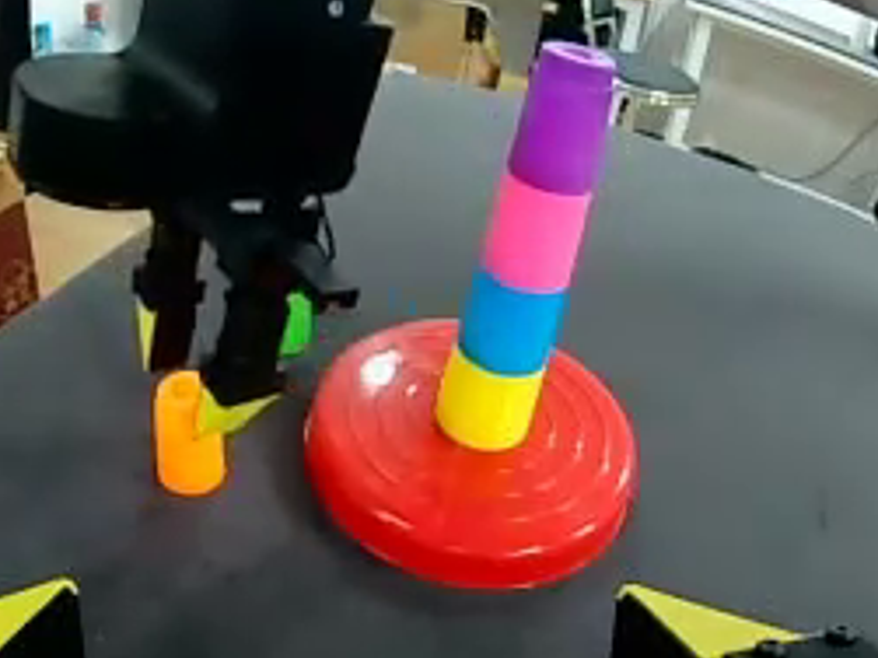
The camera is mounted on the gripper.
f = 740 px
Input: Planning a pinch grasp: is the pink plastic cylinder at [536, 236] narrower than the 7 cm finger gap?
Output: Yep
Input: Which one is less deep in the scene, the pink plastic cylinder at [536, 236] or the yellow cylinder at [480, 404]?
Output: pink plastic cylinder
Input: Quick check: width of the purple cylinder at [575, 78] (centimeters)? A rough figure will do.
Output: 3
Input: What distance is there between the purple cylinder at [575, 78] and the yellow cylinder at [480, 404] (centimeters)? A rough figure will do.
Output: 15
